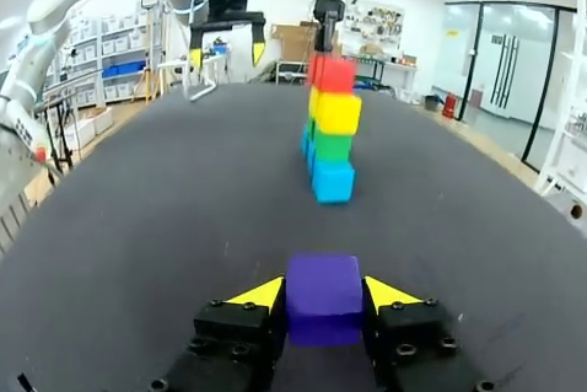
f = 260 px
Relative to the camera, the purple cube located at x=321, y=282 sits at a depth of 4.0 inches.
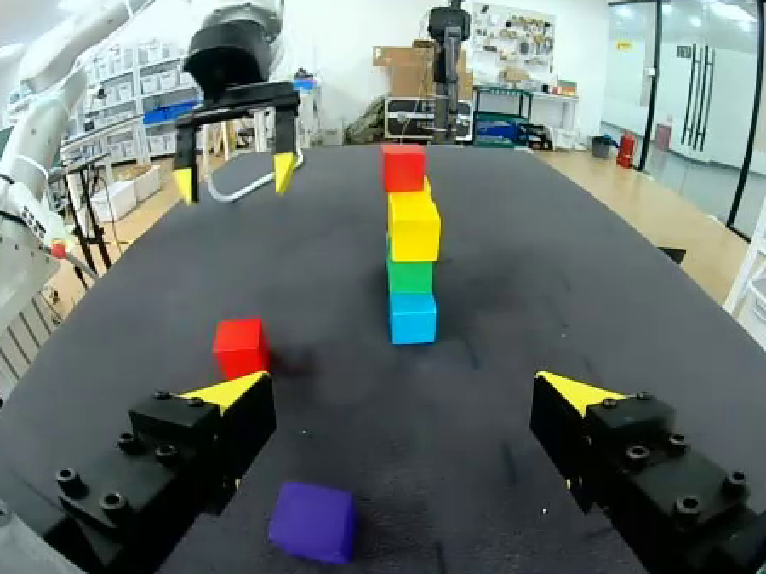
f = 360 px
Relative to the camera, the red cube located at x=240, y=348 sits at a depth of 7.6 inches.
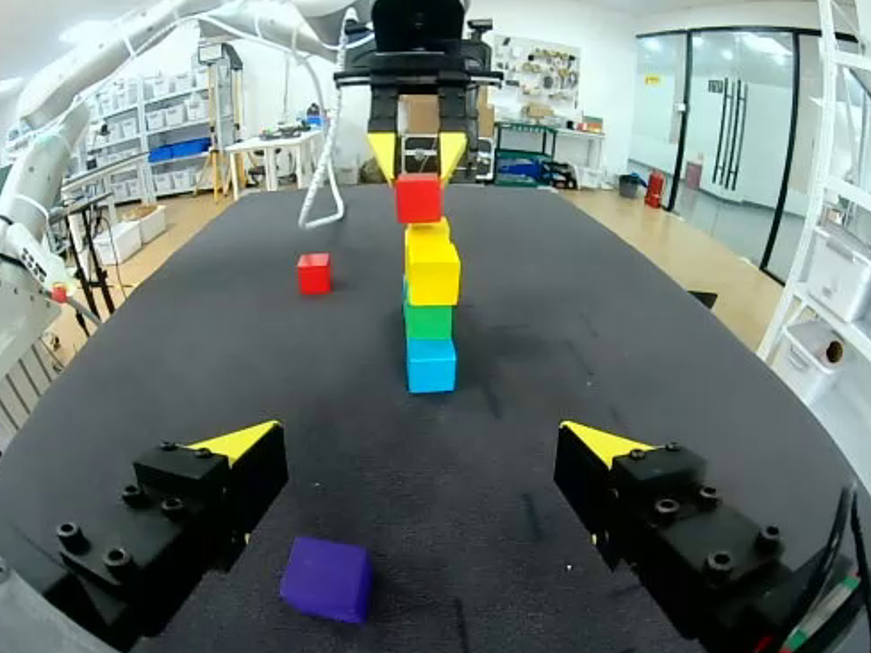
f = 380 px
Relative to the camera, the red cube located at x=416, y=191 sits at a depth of 9.8 inches.
